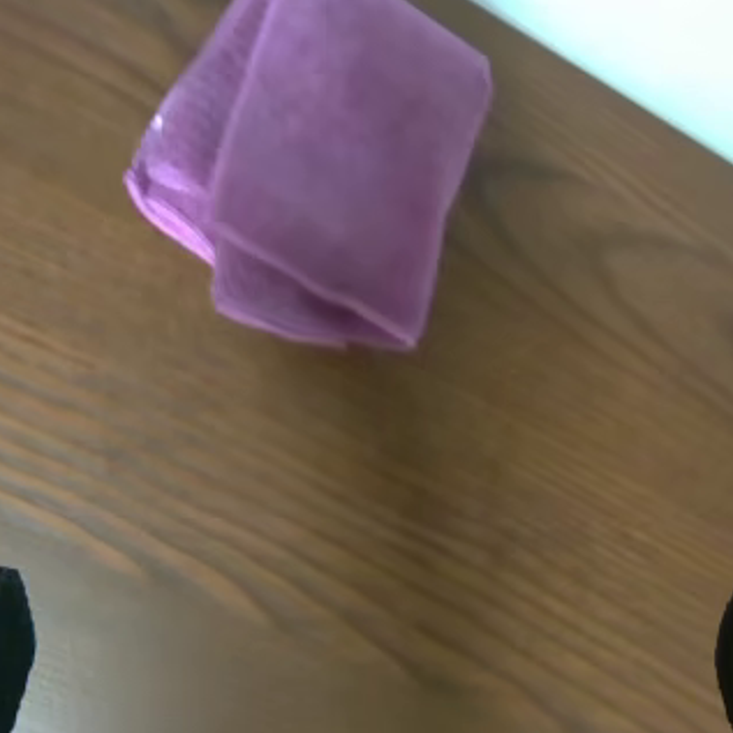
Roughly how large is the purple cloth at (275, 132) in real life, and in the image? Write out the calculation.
True size: about 13.2 cm
Edge pixels: (183, 74), (441, 237)
Size in the image = sqrt((441 - 183)^2 + (237 - 74)^2) = 305 px
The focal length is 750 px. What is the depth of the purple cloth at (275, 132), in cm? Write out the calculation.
Distance = focal length * true size / size in the image = 750 * 13.2 / 305 = 32.5 cm
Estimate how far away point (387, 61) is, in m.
0.33
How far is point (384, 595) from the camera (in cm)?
36.1
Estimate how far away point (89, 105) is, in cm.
35.4
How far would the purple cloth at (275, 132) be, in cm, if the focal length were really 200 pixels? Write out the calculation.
Distance = focal length * true size / size in the image = 200 * 13.2 / 305 = 8.7 cm
